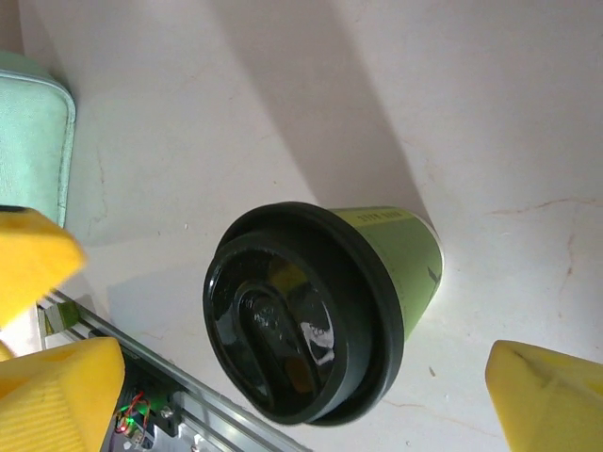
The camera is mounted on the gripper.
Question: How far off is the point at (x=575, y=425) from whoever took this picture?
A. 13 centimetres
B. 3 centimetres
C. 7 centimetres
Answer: C

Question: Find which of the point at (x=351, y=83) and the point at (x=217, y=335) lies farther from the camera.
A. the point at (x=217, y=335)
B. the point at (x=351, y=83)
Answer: B

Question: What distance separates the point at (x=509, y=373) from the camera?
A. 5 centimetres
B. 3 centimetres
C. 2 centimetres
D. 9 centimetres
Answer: D

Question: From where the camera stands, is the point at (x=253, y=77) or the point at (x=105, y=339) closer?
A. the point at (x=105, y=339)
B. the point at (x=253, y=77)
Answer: A

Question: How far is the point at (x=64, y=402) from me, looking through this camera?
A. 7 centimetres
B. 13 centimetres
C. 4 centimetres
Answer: A

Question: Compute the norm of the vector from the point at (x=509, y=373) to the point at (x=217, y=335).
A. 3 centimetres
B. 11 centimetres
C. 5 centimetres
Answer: B

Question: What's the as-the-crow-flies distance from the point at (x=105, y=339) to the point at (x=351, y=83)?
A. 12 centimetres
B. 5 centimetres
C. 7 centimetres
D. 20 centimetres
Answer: D

